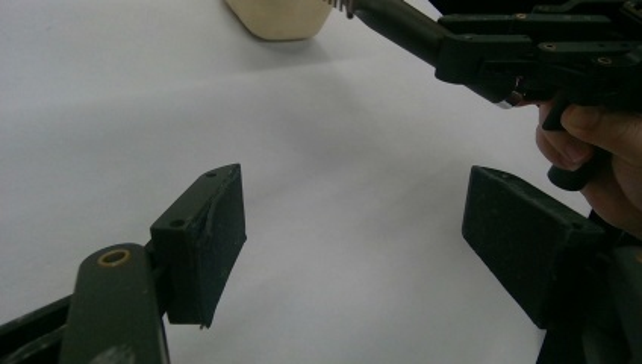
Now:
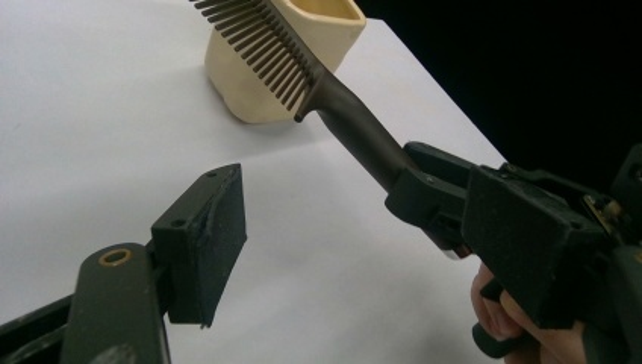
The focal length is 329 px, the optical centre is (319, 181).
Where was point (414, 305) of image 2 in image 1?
[439, 204]
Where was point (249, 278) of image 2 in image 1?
[280, 169]
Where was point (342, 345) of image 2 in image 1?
[374, 230]
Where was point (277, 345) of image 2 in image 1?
[313, 225]
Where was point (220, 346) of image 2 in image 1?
[260, 221]
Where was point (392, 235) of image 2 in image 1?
[413, 145]
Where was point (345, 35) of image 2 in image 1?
out of view
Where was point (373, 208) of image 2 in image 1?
[392, 121]
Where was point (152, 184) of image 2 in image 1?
[181, 86]
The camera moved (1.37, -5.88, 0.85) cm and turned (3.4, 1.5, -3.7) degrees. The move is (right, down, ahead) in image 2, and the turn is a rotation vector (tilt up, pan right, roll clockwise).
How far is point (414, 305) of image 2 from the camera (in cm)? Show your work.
Match in image 1: (439, 204)
Lens distortion: small
Without the rotation = (439, 204) rotated by (-3.4, -1.5, 3.7) degrees = (428, 231)
Parallax in y = 231 - 305 = -74 px
Pixels from centre = 231 - 181 = 50 px
Depth = (focal length × move down - pixels from centre × move ahead) / parallax = (329 × (-5.88) - 50 × 0.85) / (-74) = (-1934.52 - 42.5) / (-74) = -1977.02 / (-74) = 26.7 cm
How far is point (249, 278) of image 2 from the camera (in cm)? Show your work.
Match in image 1: (280, 169)
Lens distortion: small
Without the rotation = (280, 169) rotated by (-3.4, -1.5, 3.7) degrees = (271, 186)
Parallax in y = 186 - 278 = -92 px
Pixels from centre = 186 - 181 = 5 px
Depth = (focal length × move down - pixels from centre × move ahead) / parallax = (329 × (-5.88) - 5 × 0.85) / (-92) = (-1934.52 - 4.25) / (-92) = -1938.77 / (-92) = 21.1 cm
